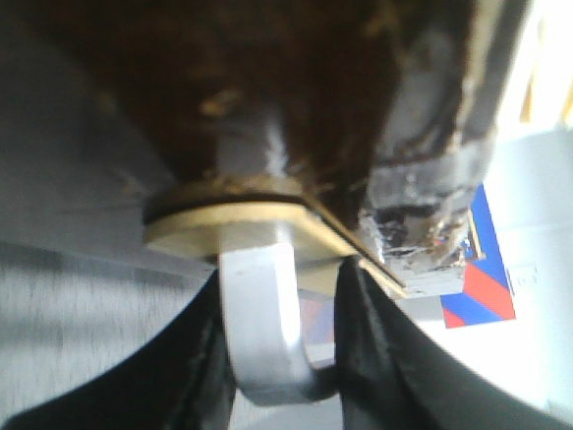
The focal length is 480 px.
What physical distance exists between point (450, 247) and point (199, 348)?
12.6 cm

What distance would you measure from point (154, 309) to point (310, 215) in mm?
246

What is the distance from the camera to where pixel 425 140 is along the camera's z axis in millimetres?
74

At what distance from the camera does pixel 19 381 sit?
0.211 m

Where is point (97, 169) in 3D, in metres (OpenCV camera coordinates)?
(-0.028, -0.007, 0.071)

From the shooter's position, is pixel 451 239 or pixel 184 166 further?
pixel 451 239

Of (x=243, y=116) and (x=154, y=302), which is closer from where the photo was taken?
(x=243, y=116)

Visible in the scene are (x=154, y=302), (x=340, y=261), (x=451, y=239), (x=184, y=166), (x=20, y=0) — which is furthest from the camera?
(x=154, y=302)

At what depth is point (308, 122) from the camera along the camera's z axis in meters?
0.064

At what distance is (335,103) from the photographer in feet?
0.198

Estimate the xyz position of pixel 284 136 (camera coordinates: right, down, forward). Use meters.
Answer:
(0.000, -0.011, 0.066)

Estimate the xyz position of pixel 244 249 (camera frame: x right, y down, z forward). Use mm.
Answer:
(-9, 7, 99)

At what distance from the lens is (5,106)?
0.181 feet

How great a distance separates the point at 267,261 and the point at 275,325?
0.013 metres

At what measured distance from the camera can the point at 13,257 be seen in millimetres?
221

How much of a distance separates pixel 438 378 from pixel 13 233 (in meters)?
0.083

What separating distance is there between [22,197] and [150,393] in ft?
0.125

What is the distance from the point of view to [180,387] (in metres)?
0.071

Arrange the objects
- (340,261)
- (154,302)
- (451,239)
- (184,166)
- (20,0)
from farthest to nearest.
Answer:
1. (154,302)
2. (451,239)
3. (340,261)
4. (184,166)
5. (20,0)

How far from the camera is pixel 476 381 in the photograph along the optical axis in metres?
0.076

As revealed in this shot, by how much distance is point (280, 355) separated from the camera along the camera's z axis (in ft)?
0.316

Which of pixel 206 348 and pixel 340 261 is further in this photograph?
pixel 340 261
